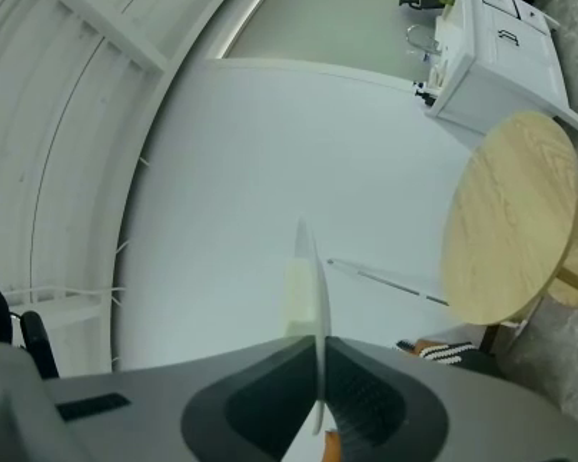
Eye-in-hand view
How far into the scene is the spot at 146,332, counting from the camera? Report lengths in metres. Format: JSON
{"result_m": 1.42}
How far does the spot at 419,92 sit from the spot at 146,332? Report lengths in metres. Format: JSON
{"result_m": 2.31}
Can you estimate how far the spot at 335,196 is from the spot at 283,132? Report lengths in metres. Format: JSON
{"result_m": 0.46}
